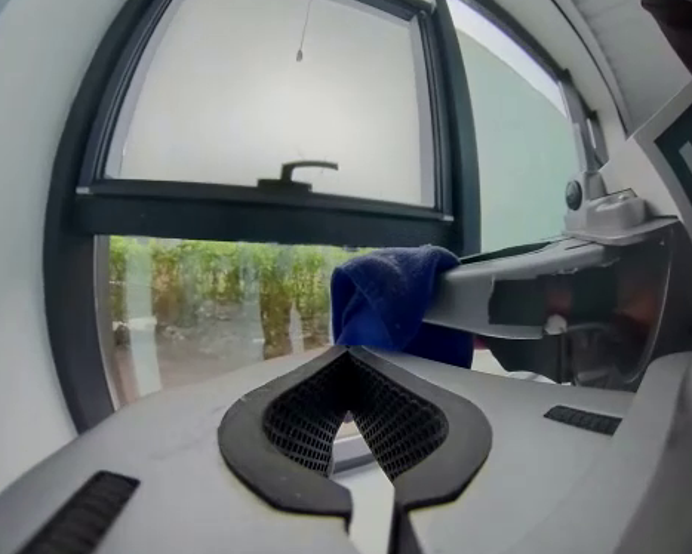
Which of the point at (297, 111) or the point at (448, 139) is the shorter distance from the camera? The point at (297, 111).
Which is closer to where the photo was taken from, the point at (405, 409) or the point at (285, 156)? The point at (405, 409).
So how far is the point at (297, 111) from the point at (448, 139) (inches)? About 14.1 in.
What's the z-distance of the point at (274, 171) from the camera (inches)? About 15.3 in.
Could you estimate how far the point at (233, 151) is from the camera (inches)? About 14.0 in.
Give an estimate of the distance between the point at (285, 156) and the point at (233, 151). [inches] About 4.0 in.
What's the z-distance of the point at (264, 148) from the camera (inches)? About 14.8 in.
In three-dimensional space, how far apart are the point at (264, 148) and the point at (274, 171) (inches)? About 2.0 in.
